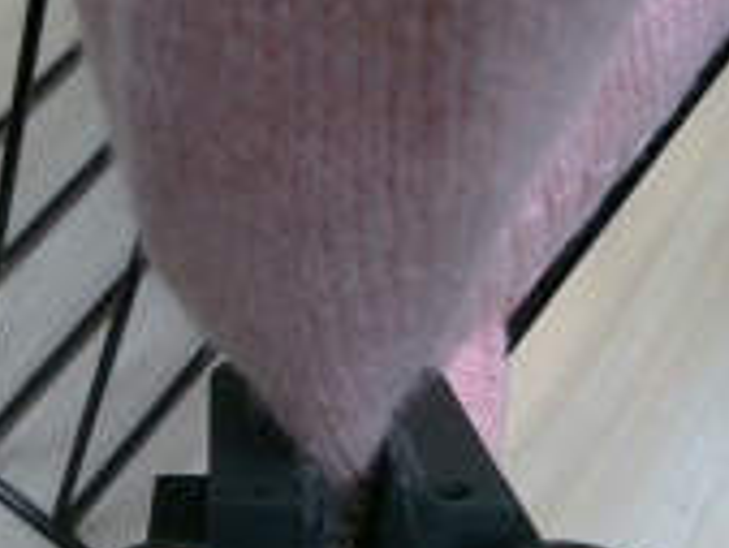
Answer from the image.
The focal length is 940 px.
| depth at the surface at (437,204) | 8 centimetres |
| the surface at (291,494) range from camera | 8 centimetres |
| range to the surface at (593,420) | 27 centimetres |
| 3D distance between the surface at (252,256) and the surface at (373,261) | 1 centimetre |
| the surface at (532,476) / the surface at (291,494) distance | 19 centimetres |
| camera depth of the surface at (252,256) | 8 centimetres |
| the surface at (373,261) observed depth | 8 centimetres |
